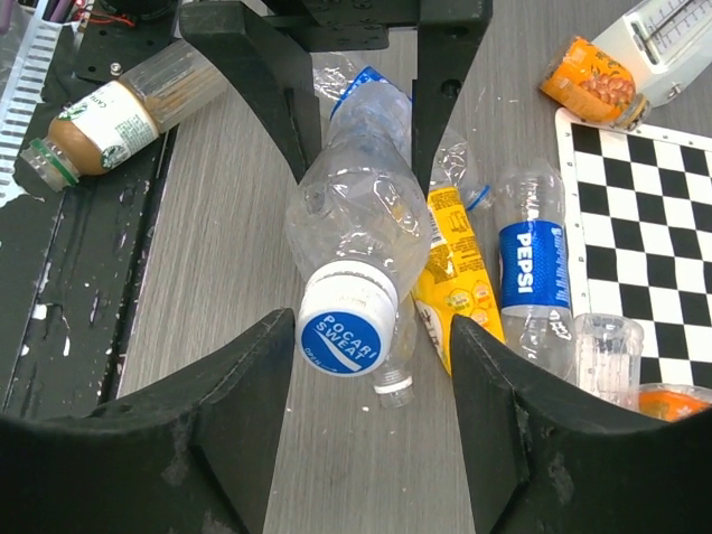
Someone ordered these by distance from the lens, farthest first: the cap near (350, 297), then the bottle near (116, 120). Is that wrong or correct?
wrong
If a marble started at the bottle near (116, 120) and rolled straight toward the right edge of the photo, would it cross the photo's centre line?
yes
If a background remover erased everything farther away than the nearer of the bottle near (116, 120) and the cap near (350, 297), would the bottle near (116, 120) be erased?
yes
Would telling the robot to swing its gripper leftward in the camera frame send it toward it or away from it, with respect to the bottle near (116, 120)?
toward it
